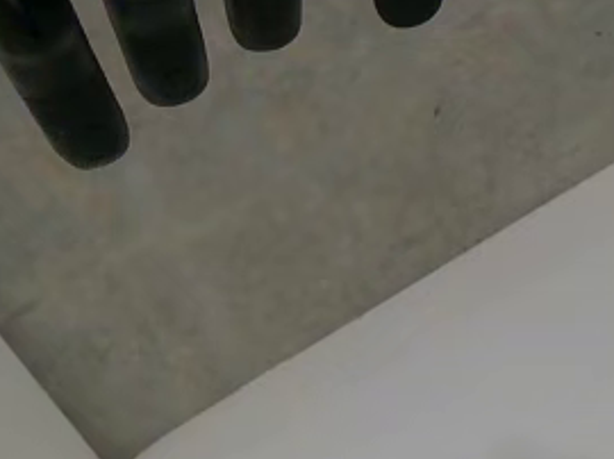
Estimate depth: the point at <426, 339>. Measure in cm. 54.2 centimetres
How far away from the viewer does the point at <187, 307> sit, in cm? 69.1 centimetres
Depth comparison between the point at <351, 46> and the point at <444, 410>: which is farther? the point at <351, 46>
Estimate how far from the lens the point at <176, 273> is. Measure in cm. 68.7 centimetres
Please tell me the depth of the point at <278, 237> as seen from the camera. Measure in cm. 68.0 centimetres
How far would I have to move to get from the point at <187, 307> to the point at <176, 273> in a straight line, in cm? 2.7 centimetres
